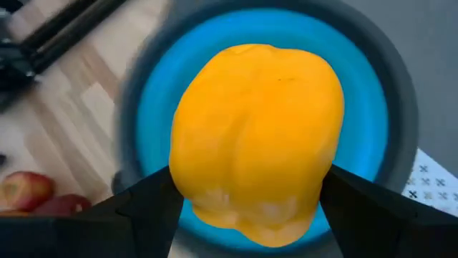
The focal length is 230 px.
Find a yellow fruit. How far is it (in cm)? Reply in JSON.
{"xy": [258, 118], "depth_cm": 7.9}
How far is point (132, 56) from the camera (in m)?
0.436
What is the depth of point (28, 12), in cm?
50.5
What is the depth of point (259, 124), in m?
0.079
